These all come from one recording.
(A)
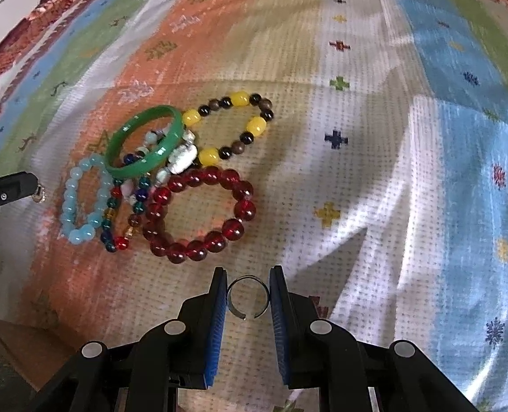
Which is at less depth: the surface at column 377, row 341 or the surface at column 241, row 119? surface at column 377, row 341
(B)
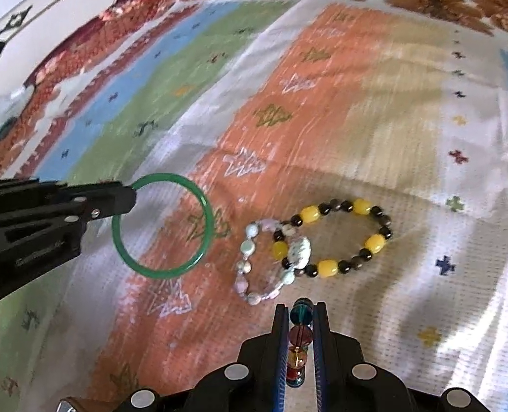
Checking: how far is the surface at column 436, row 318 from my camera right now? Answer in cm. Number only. 16.7
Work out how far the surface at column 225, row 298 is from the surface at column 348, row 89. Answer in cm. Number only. 25.4
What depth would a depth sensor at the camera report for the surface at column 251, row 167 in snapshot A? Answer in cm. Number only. 18.0
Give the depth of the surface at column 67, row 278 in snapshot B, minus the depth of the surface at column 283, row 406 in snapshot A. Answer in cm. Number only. 13.1
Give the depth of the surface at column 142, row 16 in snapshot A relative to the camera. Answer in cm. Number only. 30.8
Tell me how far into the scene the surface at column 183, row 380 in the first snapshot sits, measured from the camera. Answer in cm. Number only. 6.1
